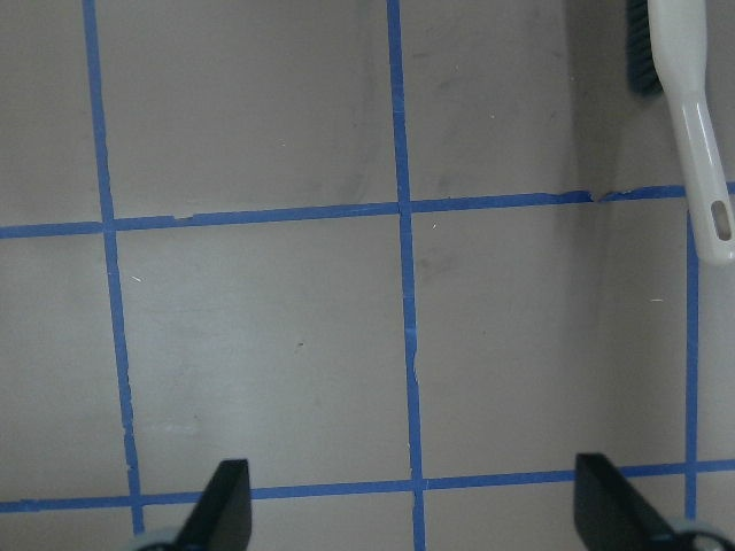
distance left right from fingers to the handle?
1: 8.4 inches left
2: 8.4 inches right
2

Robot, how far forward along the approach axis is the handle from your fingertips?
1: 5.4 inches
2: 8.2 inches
2

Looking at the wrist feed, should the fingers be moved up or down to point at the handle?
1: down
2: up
2

